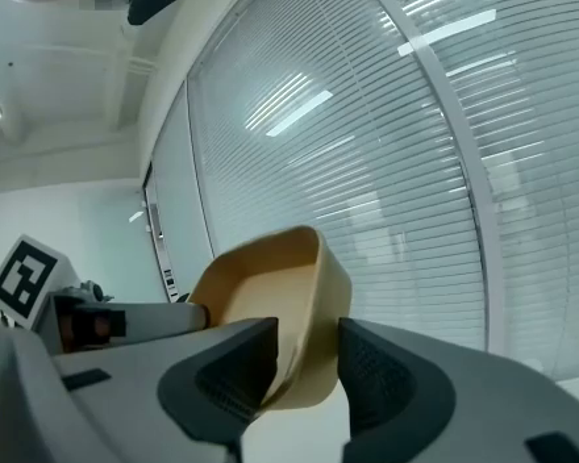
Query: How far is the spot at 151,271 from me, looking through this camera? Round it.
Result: 245 cm
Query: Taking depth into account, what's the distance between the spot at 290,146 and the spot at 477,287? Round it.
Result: 61 cm
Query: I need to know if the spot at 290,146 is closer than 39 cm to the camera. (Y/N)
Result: N
